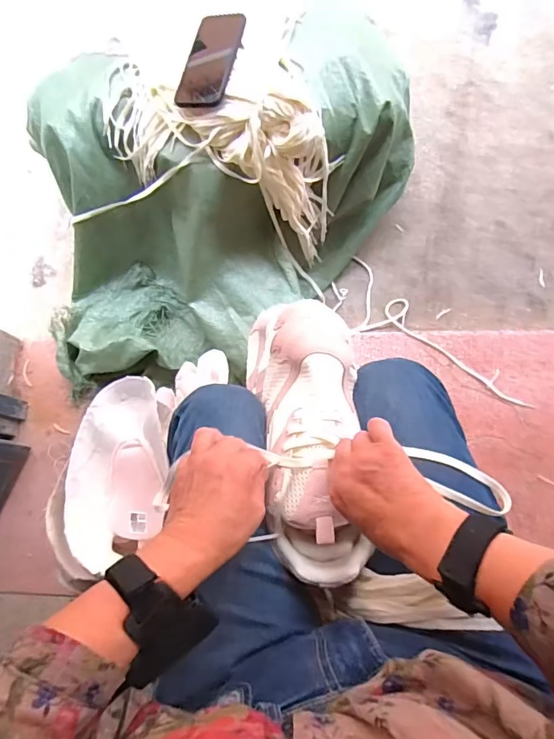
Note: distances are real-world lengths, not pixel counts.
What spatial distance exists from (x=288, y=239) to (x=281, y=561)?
63.4 cm

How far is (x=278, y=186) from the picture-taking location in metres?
0.779

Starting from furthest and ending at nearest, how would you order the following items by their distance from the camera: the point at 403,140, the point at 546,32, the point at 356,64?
the point at 546,32 → the point at 403,140 → the point at 356,64

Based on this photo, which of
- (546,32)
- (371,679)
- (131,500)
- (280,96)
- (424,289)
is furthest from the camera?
(546,32)

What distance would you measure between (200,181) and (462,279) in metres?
0.554

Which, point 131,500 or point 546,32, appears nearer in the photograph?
point 131,500

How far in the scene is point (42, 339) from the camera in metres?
1.009

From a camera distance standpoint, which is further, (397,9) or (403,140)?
(397,9)

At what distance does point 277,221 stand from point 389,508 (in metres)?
0.635

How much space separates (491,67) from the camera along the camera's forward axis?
3.751 ft

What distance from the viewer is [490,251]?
96.8cm

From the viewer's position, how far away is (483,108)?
1.114m

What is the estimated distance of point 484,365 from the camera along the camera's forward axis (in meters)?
0.899

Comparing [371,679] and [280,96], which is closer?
[371,679]

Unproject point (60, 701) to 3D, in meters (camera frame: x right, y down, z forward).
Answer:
(-0.121, 0.185, 0.262)

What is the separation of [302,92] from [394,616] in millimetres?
760

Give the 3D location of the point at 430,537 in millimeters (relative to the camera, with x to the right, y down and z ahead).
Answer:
(106, 116, 324)

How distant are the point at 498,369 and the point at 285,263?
17.83 inches

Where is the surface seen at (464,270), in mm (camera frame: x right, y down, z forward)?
(387, -205, 969)

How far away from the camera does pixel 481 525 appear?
1.016 feet

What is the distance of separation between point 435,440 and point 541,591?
20.6 cm

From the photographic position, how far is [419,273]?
3.233 feet

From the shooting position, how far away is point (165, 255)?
97.2cm
